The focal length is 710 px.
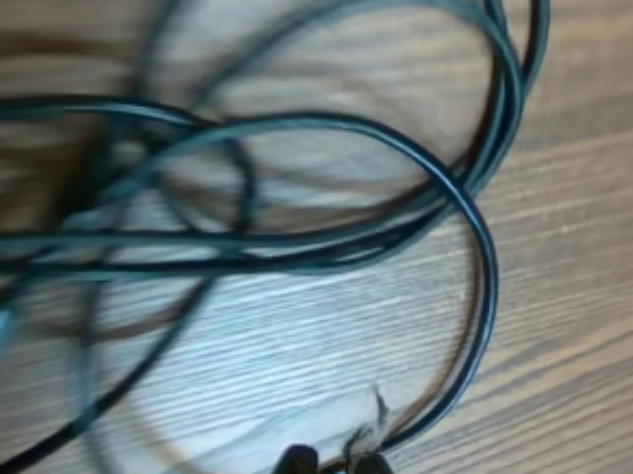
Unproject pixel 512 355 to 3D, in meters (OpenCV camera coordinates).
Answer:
(0.074, 0.045, 0.265)

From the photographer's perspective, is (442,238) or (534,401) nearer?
(442,238)

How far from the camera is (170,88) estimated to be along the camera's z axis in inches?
7.69

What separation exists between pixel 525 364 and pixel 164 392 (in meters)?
0.13

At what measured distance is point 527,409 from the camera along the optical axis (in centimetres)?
27.9

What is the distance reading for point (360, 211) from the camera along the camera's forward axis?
22.5 cm

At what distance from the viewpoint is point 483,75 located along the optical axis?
21.4 centimetres

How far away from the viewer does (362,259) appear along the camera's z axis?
9.15 inches

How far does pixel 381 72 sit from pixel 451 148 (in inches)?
1.37

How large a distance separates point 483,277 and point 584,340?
57 millimetres

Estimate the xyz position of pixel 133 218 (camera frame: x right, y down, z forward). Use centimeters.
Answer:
(-5.3, -0.5, 20.9)

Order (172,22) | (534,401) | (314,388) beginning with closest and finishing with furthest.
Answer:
1. (172,22)
2. (314,388)
3. (534,401)

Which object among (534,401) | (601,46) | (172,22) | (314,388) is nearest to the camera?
(172,22)

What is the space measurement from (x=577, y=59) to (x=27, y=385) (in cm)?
20.1

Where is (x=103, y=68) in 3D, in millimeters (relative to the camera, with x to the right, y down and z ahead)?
(-56, -45, 190)

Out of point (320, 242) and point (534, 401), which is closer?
point (320, 242)

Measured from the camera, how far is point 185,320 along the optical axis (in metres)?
0.23

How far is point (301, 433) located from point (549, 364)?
0.10 metres

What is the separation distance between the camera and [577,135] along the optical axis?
0.754ft

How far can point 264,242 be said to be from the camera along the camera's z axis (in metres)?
0.22

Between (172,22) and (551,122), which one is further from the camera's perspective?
(551,122)

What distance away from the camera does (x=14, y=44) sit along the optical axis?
0.18m

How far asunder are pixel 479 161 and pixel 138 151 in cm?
10.5
